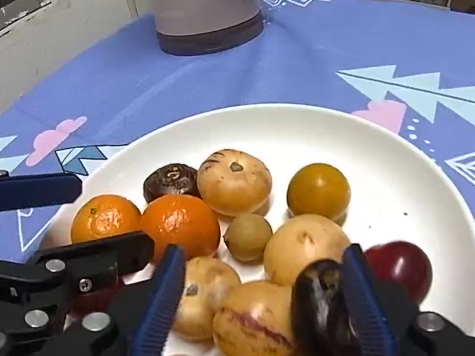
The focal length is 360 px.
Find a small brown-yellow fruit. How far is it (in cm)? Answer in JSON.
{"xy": [246, 238], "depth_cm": 19.1}
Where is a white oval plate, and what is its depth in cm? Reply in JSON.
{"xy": [403, 199], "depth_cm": 21.7}
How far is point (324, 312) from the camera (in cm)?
12.5
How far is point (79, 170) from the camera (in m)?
0.306
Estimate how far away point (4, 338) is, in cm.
6.1
